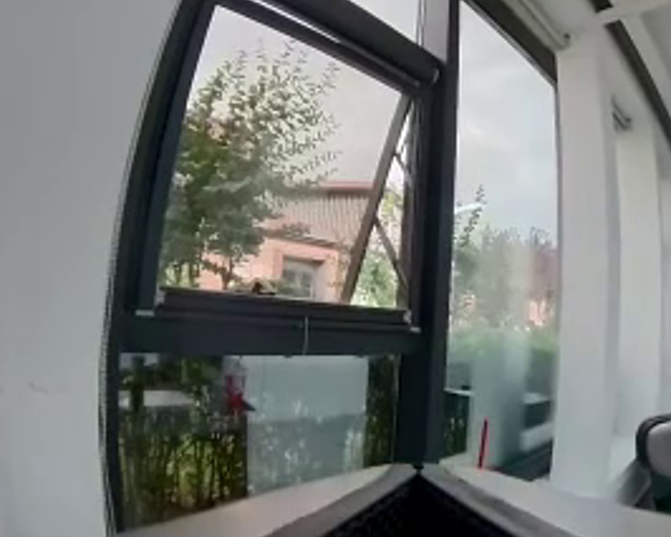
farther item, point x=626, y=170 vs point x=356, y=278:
Point x=626, y=170.
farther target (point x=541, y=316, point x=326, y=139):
Point x=541, y=316.
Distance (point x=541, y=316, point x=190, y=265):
1588 mm.
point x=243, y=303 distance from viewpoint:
758 mm.
